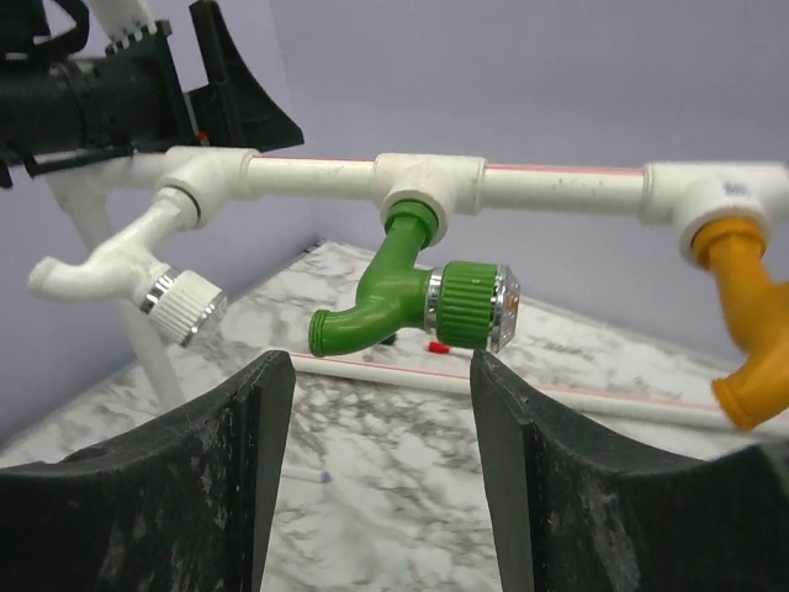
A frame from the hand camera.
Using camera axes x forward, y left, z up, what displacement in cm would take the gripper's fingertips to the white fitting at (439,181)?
(10.8, -2.8, 8.2)
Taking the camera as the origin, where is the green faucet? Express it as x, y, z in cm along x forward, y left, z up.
(19.0, -2.6, -0.1)
